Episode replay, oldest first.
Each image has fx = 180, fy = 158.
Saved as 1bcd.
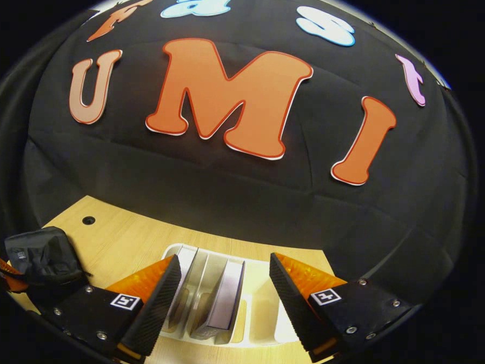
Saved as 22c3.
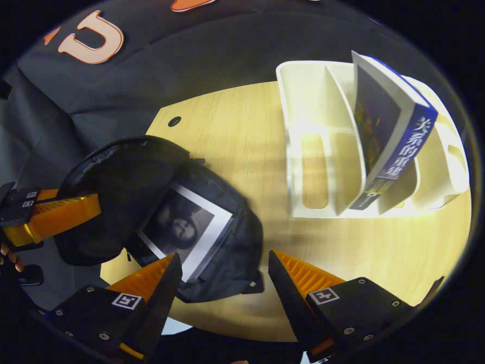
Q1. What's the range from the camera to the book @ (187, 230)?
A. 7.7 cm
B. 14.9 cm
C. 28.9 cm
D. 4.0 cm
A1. C

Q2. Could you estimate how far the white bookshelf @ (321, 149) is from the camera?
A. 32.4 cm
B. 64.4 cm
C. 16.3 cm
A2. A

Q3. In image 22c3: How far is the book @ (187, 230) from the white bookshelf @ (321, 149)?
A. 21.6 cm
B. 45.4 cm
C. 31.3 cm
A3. C

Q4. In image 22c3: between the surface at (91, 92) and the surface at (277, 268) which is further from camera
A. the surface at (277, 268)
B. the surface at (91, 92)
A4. B

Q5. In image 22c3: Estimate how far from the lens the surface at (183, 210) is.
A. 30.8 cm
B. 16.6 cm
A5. A

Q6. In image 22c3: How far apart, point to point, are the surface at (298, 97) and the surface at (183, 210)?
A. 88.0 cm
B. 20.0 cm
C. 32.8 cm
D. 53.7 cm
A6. C

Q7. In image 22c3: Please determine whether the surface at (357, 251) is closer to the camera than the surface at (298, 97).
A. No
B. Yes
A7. B

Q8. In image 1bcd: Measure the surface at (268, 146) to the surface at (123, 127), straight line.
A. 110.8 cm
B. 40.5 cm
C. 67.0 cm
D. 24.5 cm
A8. B

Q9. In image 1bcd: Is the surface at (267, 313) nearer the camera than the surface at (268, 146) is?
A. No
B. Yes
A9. B

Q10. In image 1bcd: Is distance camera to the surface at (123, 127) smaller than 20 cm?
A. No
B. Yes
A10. A

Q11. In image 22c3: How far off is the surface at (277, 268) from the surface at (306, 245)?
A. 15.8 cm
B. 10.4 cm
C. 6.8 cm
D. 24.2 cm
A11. A

